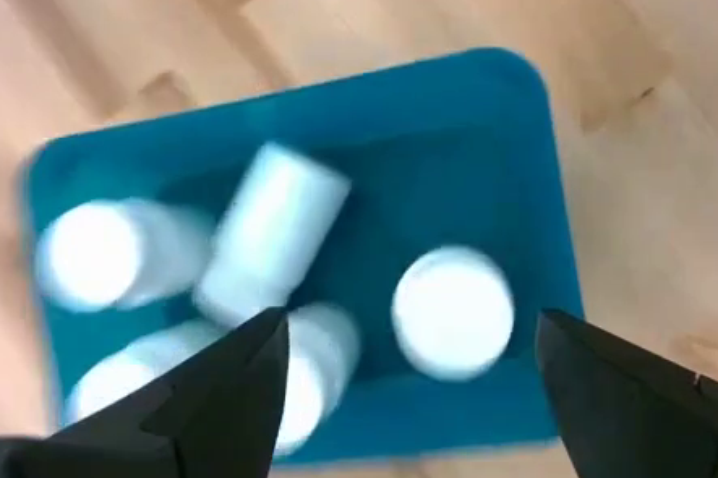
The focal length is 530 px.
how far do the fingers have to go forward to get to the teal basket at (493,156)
about 13.0cm
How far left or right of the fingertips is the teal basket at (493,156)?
4.4cm to the right
